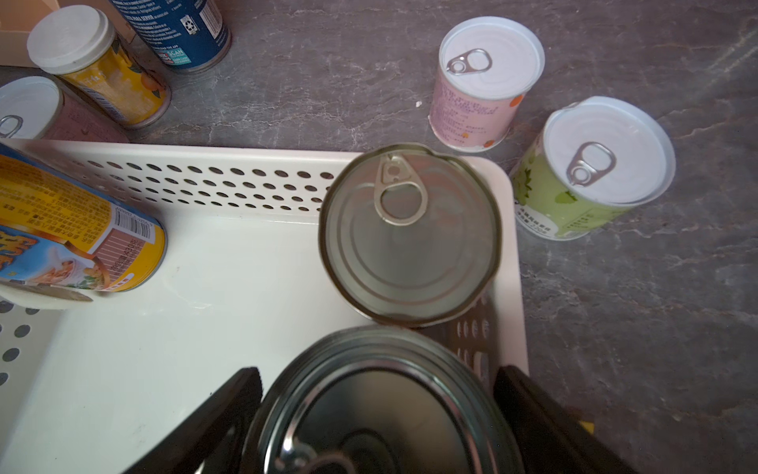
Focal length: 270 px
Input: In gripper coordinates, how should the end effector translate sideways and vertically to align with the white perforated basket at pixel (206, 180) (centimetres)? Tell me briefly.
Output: Move 11.8 centimeters left and 3.5 centimeters up.
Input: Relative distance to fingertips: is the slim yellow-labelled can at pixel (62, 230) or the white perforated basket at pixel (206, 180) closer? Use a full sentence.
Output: Of the slim yellow-labelled can at pixel (62, 230) and the white perforated basket at pixel (206, 180), the one the claw is nearest to is the white perforated basket.
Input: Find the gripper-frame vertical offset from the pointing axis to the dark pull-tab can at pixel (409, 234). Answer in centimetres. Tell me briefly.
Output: Go 3.9 centimeters up.
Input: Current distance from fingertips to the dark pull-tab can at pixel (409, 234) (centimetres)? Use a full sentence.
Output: Measured at the fingertips, my distance to the dark pull-tab can at pixel (409, 234) is 5.4 centimeters.
